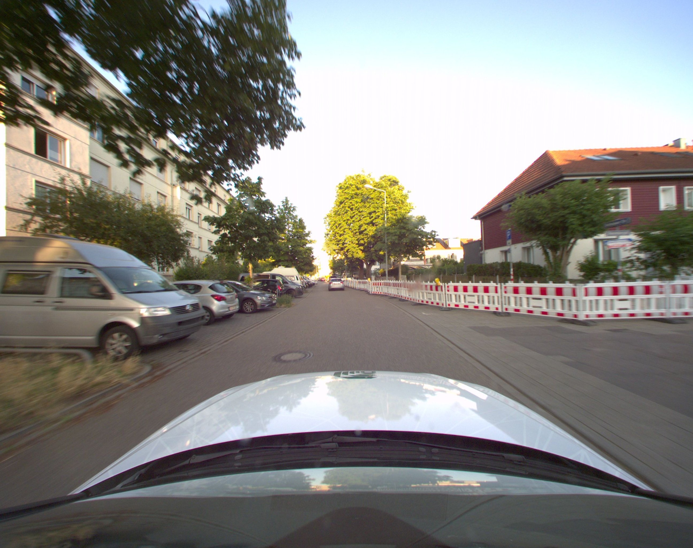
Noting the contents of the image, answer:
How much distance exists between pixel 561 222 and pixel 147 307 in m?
14.5

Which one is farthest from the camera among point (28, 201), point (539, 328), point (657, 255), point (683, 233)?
point (28, 201)

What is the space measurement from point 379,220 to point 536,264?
64.2 feet

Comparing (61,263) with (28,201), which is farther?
(28,201)

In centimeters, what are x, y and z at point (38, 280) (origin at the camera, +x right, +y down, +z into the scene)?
(-786, 18, 652)

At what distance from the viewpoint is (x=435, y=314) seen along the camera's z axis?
950 centimetres

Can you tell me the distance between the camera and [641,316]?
7.44 metres

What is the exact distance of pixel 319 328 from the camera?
7.36 meters

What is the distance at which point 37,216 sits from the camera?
44.6ft

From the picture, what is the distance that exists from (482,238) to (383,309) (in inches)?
589

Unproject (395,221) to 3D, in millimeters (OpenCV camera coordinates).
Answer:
(3483, -3980, 20387)

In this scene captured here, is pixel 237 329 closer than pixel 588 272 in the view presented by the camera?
Yes

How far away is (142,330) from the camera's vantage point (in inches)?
198

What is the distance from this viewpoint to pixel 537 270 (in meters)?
13.2

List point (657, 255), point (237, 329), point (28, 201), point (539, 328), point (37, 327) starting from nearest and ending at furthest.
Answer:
point (37, 327)
point (539, 328)
point (237, 329)
point (657, 255)
point (28, 201)

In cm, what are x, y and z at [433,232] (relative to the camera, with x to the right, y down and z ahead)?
(651, -314, 2060)

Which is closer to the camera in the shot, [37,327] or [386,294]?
[37,327]

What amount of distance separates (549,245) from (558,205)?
72.3 inches

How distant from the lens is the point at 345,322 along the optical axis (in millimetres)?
8014

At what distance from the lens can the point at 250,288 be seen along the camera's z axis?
39.6 feet

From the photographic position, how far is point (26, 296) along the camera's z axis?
511 centimetres

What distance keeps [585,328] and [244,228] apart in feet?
45.2

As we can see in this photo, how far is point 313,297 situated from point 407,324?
11807mm
